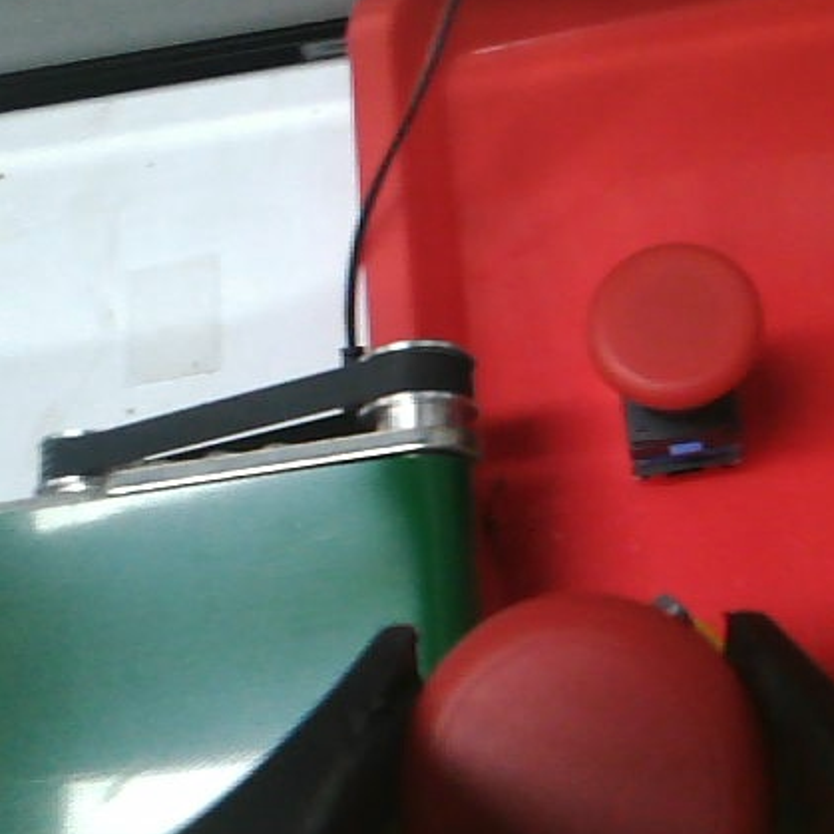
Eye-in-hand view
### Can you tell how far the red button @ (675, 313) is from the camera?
The red button @ (675, 313) appears at a camera distance of 21.1 centimetres.

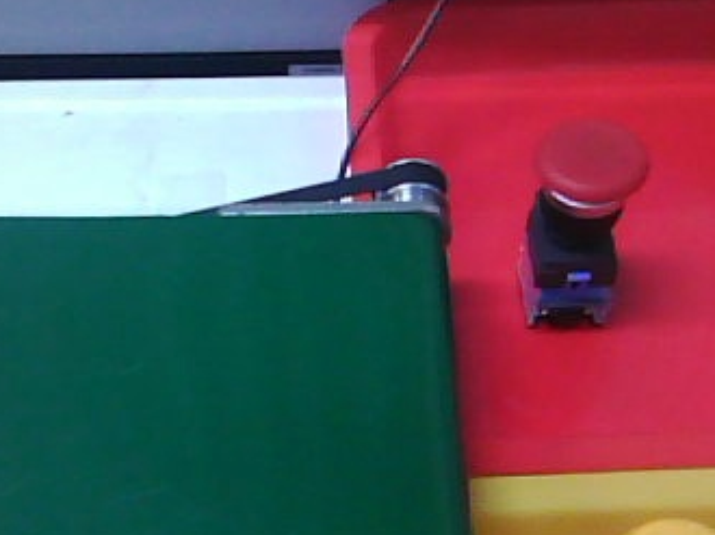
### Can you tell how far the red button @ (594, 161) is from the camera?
The red button @ (594, 161) appears at a camera distance of 36.0 centimetres.

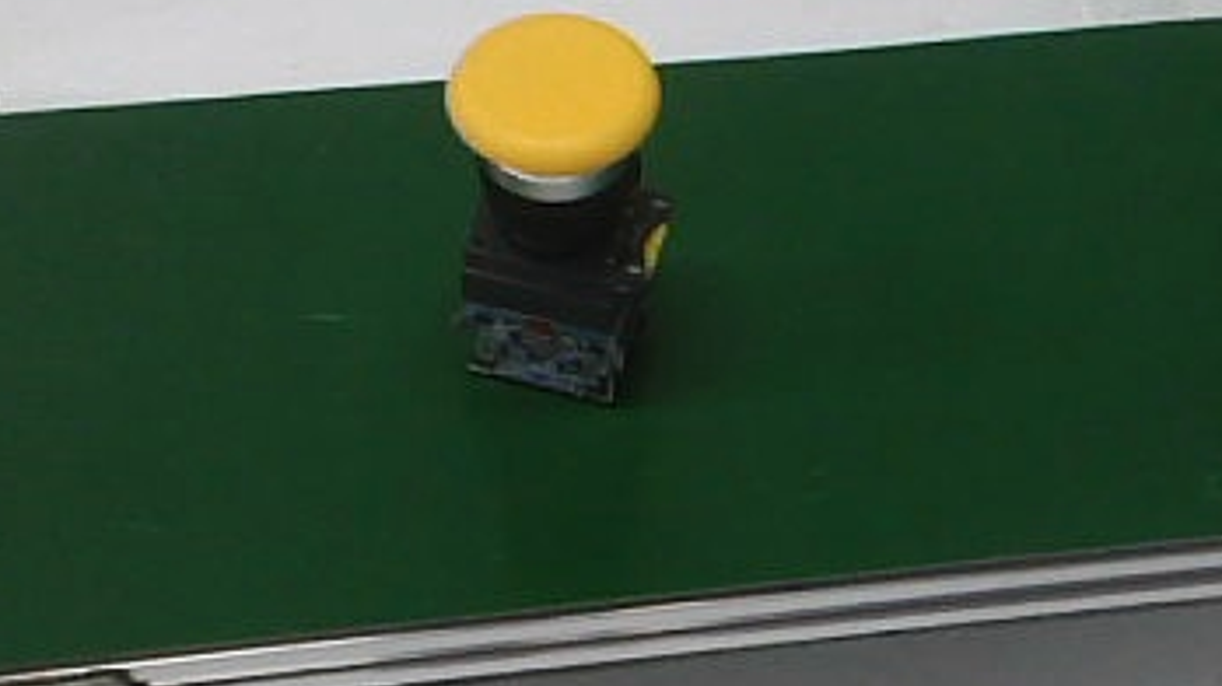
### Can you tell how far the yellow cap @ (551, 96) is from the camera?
The yellow cap @ (551, 96) appears at a camera distance of 29.2 centimetres.

